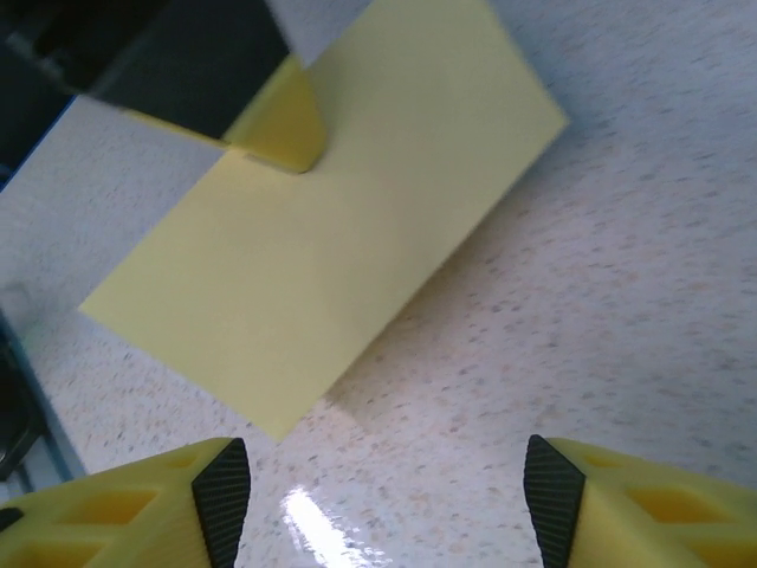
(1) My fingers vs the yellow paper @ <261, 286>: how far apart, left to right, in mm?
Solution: Left by 47 millimetres
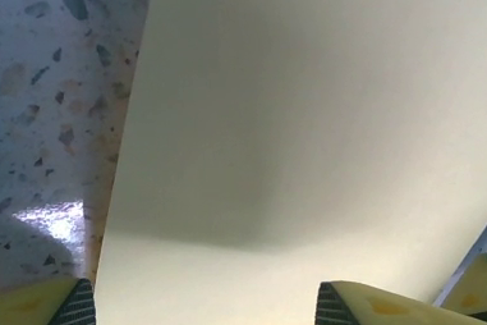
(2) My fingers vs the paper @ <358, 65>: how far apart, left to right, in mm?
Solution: Right by 30 millimetres
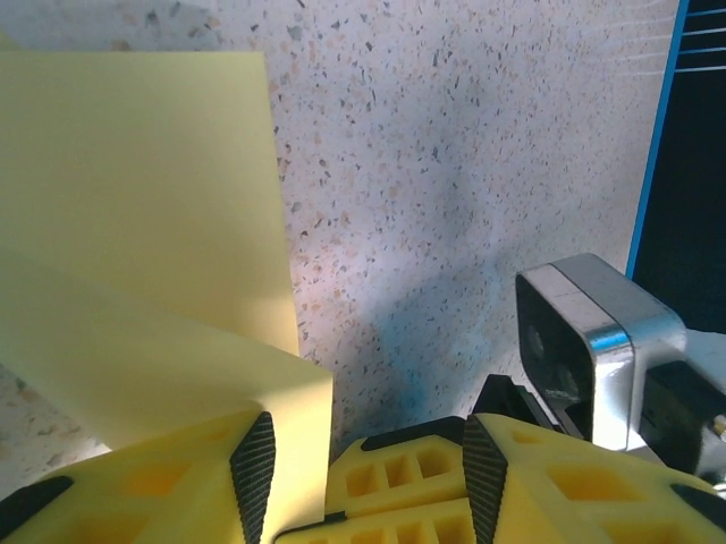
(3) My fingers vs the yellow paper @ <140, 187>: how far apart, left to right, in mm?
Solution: Left by 45 millimetres
